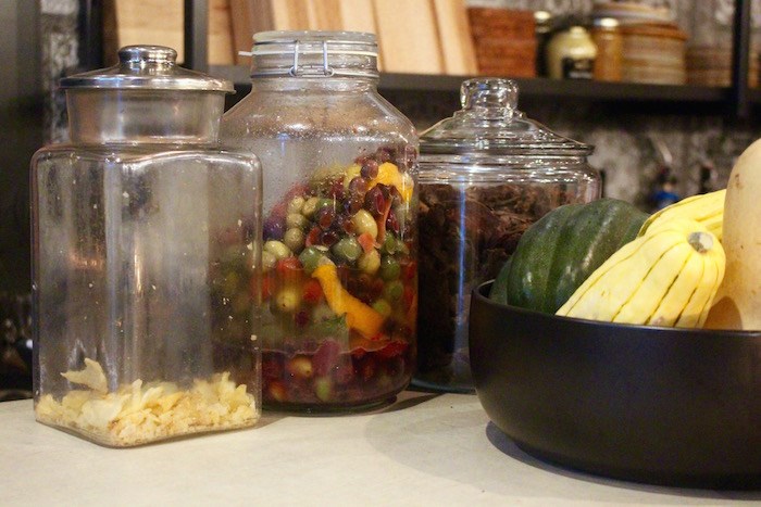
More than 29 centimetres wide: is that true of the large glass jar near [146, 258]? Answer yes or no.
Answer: no
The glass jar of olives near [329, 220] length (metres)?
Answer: It's about 0.273 metres long.
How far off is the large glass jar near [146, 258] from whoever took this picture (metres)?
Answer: Around 1.119 metres.
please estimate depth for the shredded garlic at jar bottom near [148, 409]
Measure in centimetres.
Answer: Its depth is about 112.2 centimetres.
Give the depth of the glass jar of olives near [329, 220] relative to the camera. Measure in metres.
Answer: 1.189 metres from the camera.
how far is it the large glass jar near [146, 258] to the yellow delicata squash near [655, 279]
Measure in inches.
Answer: roughly 13.1 inches
